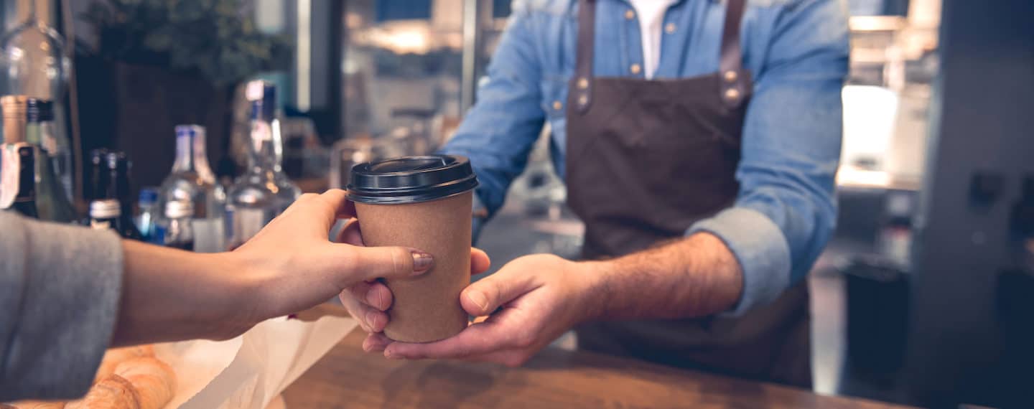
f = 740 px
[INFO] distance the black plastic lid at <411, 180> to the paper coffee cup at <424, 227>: 4cm
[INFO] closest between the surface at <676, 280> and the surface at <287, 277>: the surface at <287, 277>
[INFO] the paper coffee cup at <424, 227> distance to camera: 56cm
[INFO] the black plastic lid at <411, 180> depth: 53cm
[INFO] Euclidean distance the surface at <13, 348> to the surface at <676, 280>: 59cm
